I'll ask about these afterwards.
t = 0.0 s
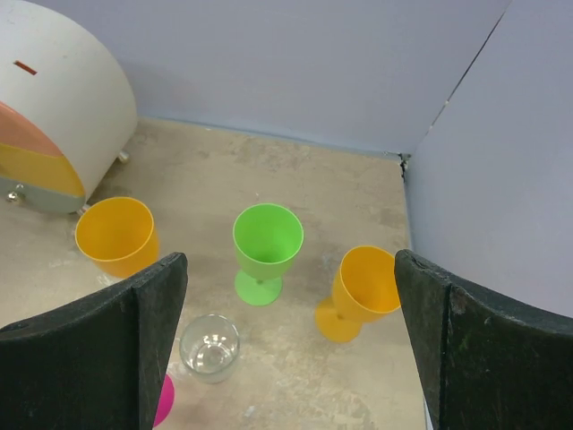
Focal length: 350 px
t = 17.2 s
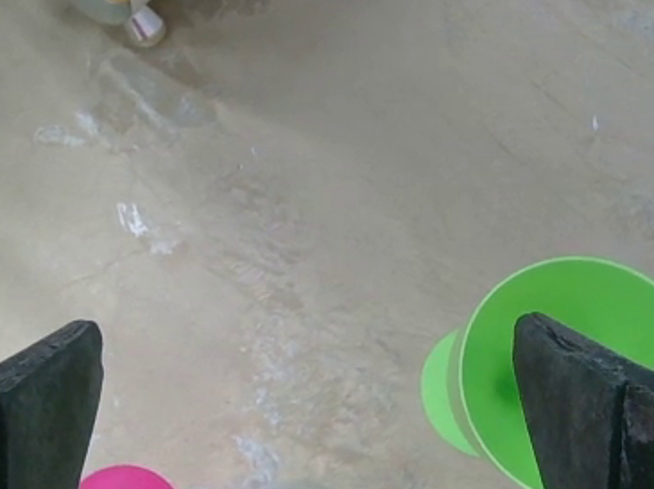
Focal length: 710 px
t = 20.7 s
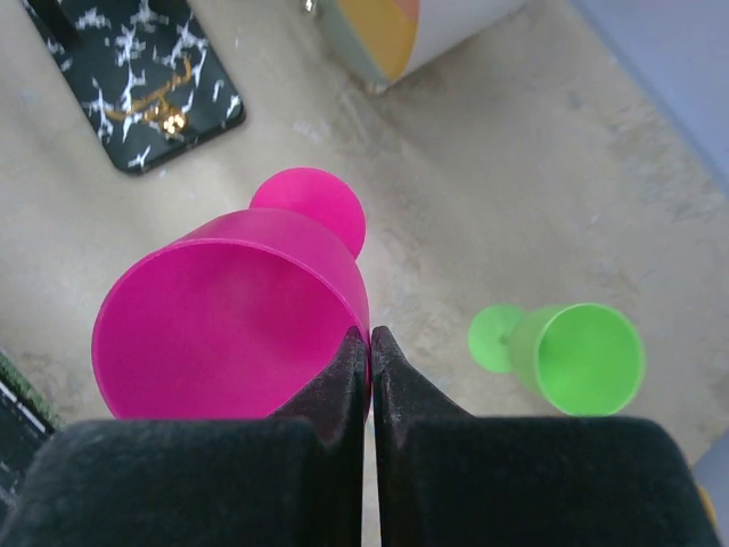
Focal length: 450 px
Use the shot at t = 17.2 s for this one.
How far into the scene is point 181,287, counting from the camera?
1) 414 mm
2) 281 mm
1)

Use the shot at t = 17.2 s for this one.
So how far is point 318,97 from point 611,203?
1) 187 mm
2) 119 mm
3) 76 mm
1)

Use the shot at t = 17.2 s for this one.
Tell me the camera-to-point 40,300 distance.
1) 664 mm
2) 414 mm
2)

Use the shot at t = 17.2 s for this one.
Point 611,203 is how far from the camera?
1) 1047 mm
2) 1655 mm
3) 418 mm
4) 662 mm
3)

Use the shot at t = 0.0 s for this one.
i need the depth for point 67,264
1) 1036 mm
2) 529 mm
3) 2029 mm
2)

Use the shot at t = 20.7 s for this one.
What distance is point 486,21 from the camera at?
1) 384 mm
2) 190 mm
1)

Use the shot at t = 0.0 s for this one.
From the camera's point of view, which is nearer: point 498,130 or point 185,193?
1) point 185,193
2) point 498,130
2)

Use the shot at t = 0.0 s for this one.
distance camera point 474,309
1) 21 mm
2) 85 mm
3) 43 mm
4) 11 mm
2)

